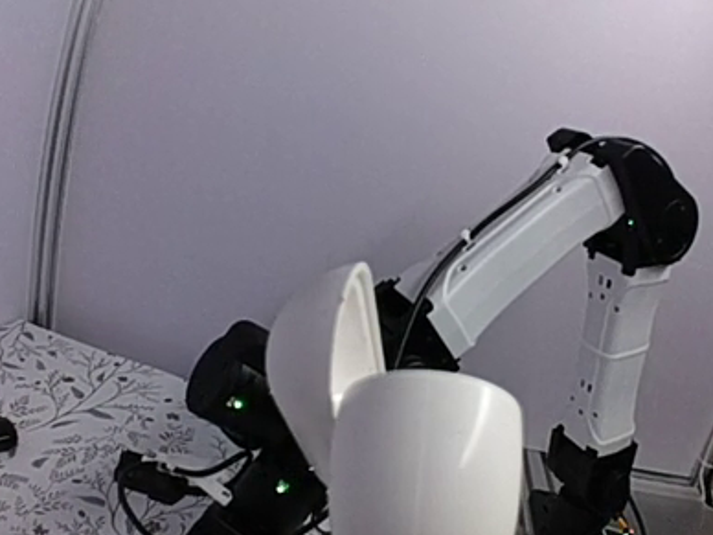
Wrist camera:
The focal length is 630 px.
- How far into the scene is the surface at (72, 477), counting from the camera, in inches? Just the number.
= 22.1
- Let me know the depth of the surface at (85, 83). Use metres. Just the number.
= 0.824
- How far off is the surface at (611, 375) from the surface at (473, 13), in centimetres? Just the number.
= 46.2
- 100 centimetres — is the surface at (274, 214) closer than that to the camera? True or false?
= true
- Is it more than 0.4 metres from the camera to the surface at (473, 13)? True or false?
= true
